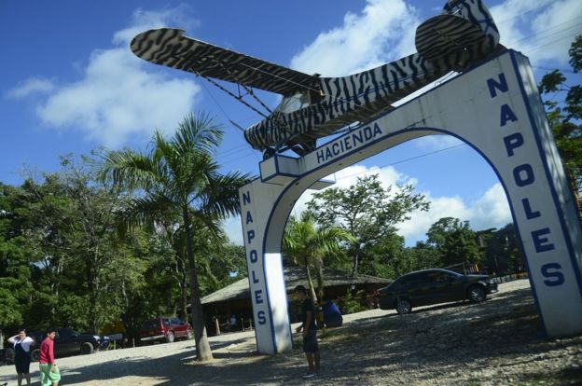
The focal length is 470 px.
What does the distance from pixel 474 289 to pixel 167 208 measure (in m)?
10.3

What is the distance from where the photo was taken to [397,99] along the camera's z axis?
11117 mm

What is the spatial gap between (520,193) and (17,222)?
105 ft

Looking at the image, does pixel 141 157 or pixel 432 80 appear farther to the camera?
pixel 141 157

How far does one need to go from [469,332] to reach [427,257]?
169 feet

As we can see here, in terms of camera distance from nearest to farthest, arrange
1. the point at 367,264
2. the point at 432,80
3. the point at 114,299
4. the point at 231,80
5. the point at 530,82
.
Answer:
the point at 530,82
the point at 432,80
the point at 231,80
the point at 114,299
the point at 367,264

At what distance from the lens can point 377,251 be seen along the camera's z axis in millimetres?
42750

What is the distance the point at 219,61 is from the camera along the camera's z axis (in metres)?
11.5

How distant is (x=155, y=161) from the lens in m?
13.1

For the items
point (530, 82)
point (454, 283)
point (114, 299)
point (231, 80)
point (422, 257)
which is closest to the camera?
point (530, 82)

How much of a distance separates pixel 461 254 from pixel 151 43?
48915mm

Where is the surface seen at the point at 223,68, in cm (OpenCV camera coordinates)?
(-169, -311, 1174)

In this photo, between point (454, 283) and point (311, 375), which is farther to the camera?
point (454, 283)

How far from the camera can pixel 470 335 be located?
9.45m

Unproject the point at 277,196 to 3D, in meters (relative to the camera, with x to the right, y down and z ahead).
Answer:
(-0.36, 0.09, 12.63)

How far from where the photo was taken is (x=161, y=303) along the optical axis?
36.9m

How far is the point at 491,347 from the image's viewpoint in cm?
800

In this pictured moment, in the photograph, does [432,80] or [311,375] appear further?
[432,80]

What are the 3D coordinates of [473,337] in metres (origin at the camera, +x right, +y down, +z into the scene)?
(3.57, 2.82, 9.21)

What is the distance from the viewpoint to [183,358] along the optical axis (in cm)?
1441

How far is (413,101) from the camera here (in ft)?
32.3

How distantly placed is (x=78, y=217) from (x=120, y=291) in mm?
5376

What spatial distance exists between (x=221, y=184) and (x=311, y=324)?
21.0 feet
